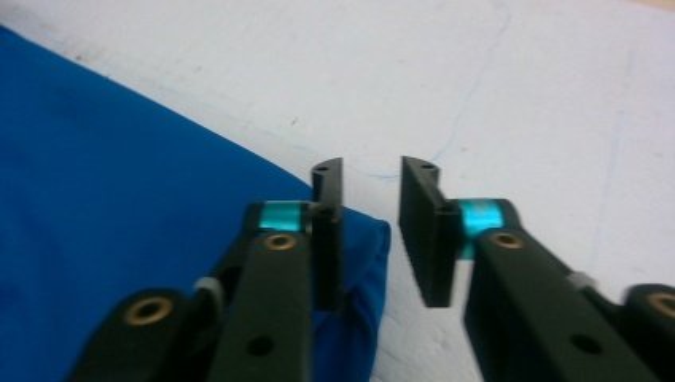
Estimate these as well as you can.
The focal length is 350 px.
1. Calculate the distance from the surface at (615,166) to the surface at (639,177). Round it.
approximately 1 cm
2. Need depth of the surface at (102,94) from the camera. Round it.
approximately 19 cm
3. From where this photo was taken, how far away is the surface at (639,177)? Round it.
approximately 16 cm
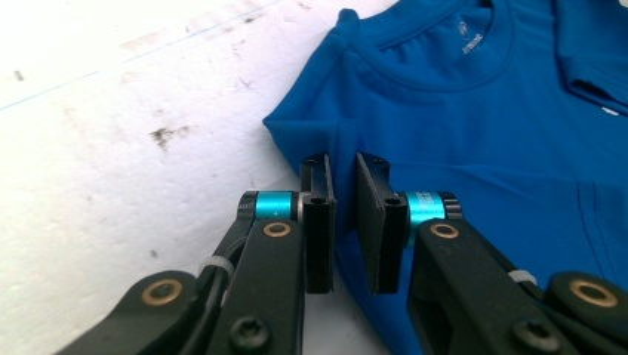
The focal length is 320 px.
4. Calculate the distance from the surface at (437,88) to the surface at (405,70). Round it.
approximately 2 cm
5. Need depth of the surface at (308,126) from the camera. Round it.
approximately 10 cm
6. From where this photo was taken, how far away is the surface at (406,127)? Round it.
approximately 14 cm
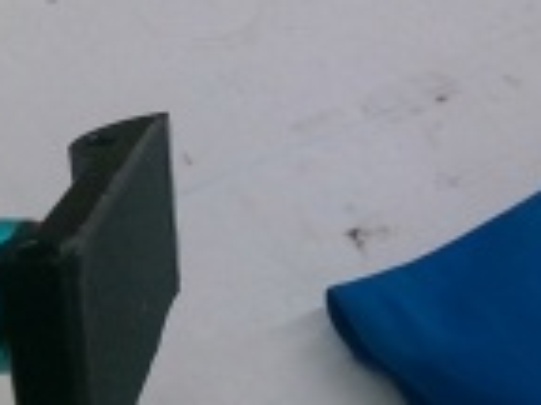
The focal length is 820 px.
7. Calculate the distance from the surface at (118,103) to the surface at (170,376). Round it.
approximately 11 cm
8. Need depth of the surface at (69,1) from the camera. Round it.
approximately 31 cm
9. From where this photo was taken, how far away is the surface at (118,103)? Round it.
approximately 27 cm
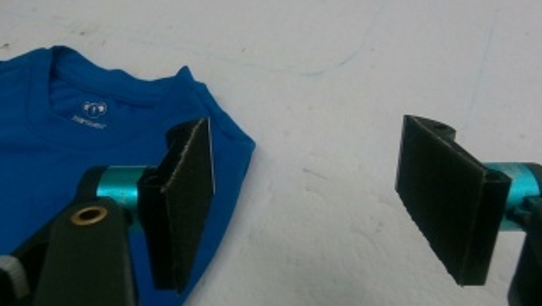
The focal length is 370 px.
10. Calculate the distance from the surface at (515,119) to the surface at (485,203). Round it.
approximately 14 cm
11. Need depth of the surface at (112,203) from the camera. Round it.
approximately 7 cm
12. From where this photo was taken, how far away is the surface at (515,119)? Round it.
approximately 18 cm
